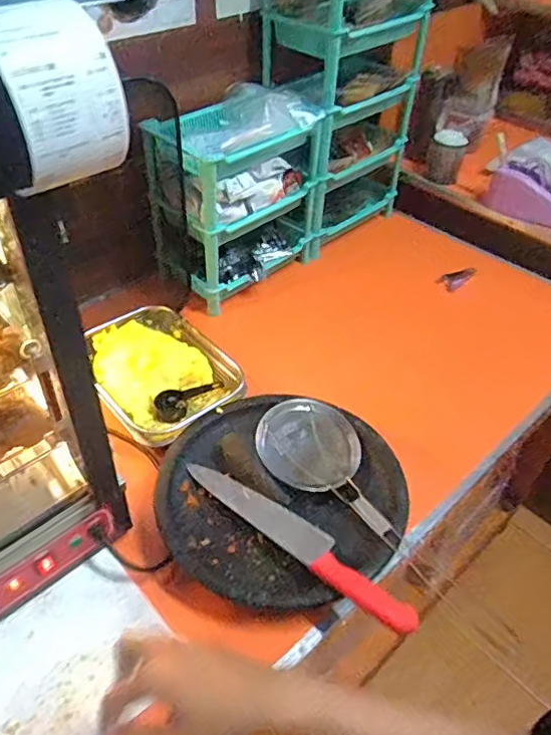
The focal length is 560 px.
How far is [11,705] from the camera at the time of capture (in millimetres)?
630

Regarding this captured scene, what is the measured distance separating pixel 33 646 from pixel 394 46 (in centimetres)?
125.5

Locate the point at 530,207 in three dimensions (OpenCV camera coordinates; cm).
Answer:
(58.3, -36.8, 132.1)

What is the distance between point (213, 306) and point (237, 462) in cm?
42.5

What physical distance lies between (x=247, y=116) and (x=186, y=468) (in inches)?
26.12

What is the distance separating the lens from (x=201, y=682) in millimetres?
418

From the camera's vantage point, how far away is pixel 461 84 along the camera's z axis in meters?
1.595

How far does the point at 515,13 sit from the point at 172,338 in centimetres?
115.7

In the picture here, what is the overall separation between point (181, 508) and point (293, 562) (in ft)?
0.559

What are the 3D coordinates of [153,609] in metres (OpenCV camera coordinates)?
(-0.158, 0.310, 0.719)

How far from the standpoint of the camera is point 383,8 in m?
1.198

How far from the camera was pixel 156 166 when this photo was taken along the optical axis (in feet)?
3.426

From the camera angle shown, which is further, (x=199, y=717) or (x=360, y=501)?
(x=360, y=501)

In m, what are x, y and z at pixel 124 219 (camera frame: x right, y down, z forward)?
(-0.303, -0.296, 1.116)

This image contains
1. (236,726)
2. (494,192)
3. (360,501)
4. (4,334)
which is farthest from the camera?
(494,192)

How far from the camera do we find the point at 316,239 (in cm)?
127.7

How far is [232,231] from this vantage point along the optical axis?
1.047 m

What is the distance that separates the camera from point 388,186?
1.396 m

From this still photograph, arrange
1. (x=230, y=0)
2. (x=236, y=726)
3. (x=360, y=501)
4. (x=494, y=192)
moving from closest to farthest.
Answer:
(x=236, y=726)
(x=360, y=501)
(x=230, y=0)
(x=494, y=192)

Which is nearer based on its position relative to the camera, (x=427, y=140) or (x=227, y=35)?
(x=227, y=35)

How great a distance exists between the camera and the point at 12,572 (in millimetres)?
668

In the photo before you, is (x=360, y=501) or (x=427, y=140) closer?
(x=360, y=501)

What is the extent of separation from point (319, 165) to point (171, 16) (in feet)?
1.261
